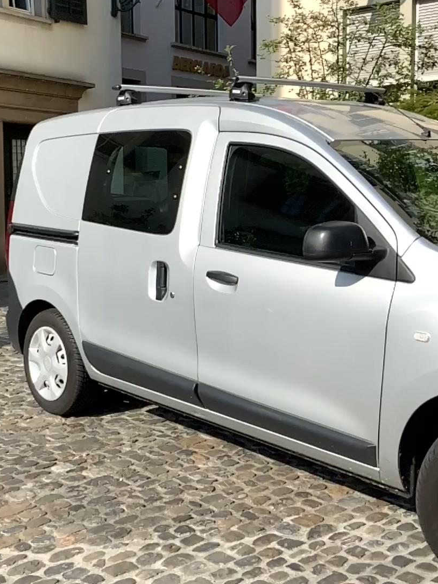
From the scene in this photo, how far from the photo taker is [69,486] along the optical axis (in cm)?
384

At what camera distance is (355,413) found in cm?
322

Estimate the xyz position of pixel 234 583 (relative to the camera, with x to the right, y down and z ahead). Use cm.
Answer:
(5, 98, 297)

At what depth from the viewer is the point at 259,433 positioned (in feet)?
13.5

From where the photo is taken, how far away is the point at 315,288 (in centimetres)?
331

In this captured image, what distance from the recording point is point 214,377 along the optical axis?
12.5ft

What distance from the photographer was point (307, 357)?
337 centimetres

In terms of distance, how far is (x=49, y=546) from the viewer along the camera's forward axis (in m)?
3.26

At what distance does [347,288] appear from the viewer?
3.20 metres

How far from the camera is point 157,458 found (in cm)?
417
